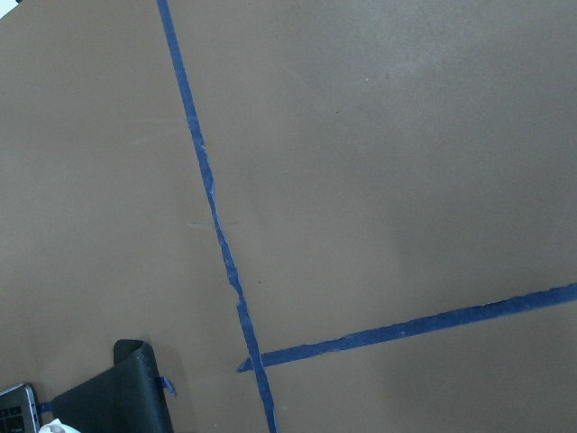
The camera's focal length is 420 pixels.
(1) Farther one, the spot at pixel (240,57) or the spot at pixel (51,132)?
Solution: My answer is the spot at pixel (51,132).
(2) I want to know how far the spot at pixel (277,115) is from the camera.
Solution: I'd estimate 12.5 in.
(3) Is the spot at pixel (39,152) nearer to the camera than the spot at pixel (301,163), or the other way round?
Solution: The spot at pixel (301,163), it seems.
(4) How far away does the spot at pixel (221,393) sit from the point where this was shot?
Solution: It's roughly 13.1 in from the lens.
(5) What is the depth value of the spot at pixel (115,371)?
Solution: Somewhere near 14.3 in.
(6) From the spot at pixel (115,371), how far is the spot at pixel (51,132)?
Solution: Roughly 9.4 in in a straight line.
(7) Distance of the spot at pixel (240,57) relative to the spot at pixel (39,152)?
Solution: 9.3 in or so.
